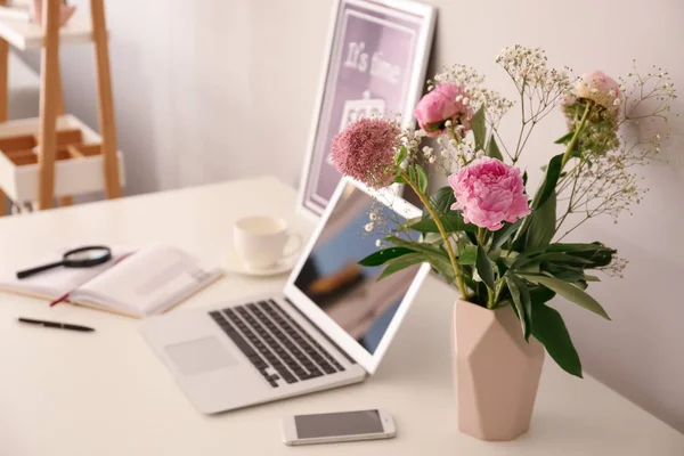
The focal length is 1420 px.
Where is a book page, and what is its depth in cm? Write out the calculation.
Pixel: (149, 281)
Edges: (73, 298), (218, 268)
Apparent size = sqrt((218 - 73)^2 + (298 - 268)^2) = 148 px
Actual size: about 21.8 cm
Distance from the camera = focal length * actual size / apparent size = 1420 * 21.8 / 148 = 209.2 cm
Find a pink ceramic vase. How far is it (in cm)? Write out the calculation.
Pixel: (494, 372)
Edges: (485, 308), (503, 439)
Apparent size = sqrt((503 - 485)^2 + (439 - 308)^2) = 132 px
Actual size: about 15.8 cm
Distance from the camera = focal length * actual size / apparent size = 1420 * 15.8 / 132 = 170.0 cm
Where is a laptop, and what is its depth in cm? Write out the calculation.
Pixel: (296, 318)
Edges: (185, 391), (420, 213)
Apparent size = sqrt((420 - 185)^2 + (391 - 213)^2) = 295 px
Actual size: about 40.3 cm
Distance from the camera = focal length * actual size / apparent size = 1420 * 40.3 / 295 = 194.0 cm
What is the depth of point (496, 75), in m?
1.994
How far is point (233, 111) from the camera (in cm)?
278.5
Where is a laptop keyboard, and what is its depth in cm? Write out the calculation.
Pixel: (275, 342)
Edges: (216, 310), (334, 373)
Apparent size = sqrt((334 - 216)^2 + (373 - 310)^2) = 134 px
Actual size: about 18.4 cm
Distance from the camera = focal length * actual size / apparent size = 1420 * 18.4 / 134 = 195.0 cm
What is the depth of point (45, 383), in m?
1.842
